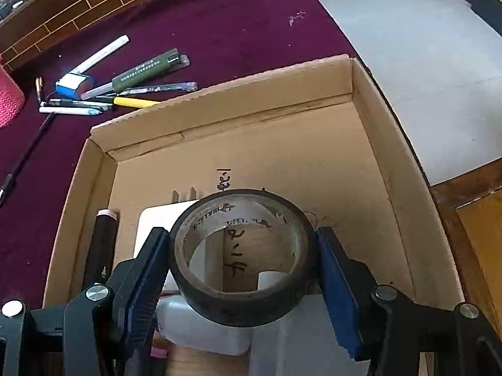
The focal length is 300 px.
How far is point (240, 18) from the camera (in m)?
0.335
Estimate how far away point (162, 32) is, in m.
0.376
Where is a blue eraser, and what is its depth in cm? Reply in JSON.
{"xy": [70, 86], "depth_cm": 33.5}
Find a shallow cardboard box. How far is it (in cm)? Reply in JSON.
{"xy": [311, 133], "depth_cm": 19.6}
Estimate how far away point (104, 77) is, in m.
0.351
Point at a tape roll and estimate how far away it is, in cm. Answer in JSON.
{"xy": [223, 210], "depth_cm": 12.9}
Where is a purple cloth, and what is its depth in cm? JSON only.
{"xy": [240, 23], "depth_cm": 32.8}
